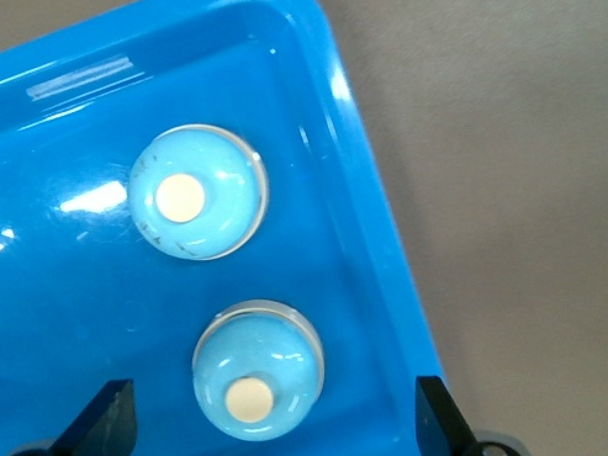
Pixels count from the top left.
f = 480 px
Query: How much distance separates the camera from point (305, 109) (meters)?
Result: 0.221 m.
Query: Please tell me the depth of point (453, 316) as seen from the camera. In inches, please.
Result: 9.6 in.
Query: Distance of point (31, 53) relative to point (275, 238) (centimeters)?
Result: 13.5 cm.
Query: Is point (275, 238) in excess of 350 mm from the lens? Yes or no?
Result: No.
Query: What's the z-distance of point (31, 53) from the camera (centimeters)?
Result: 20.0 cm.
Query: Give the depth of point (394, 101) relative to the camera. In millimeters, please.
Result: 229 mm.
